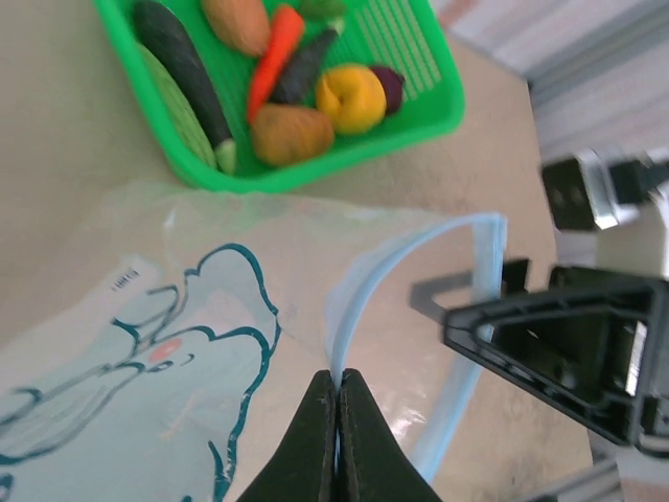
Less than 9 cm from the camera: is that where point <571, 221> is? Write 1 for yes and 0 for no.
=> 0
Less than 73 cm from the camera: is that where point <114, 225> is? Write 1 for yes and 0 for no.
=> 1
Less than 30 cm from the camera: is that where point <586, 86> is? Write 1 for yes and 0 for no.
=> 0
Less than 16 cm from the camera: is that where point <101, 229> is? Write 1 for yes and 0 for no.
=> 0
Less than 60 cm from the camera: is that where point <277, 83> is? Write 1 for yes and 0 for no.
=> 1
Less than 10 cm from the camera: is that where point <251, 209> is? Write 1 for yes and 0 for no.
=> 0
